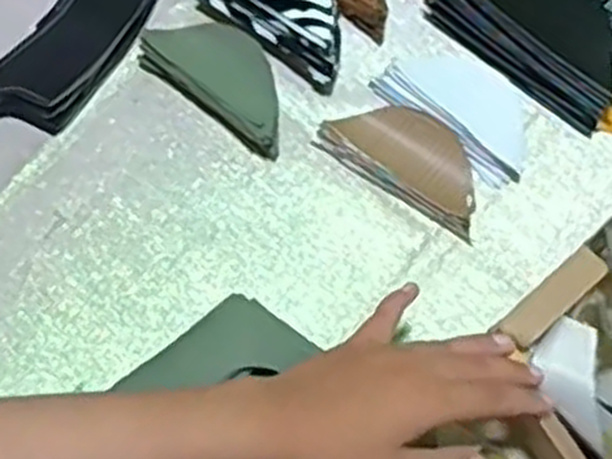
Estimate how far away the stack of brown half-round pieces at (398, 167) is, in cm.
64.8
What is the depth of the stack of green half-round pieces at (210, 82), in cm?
66.0
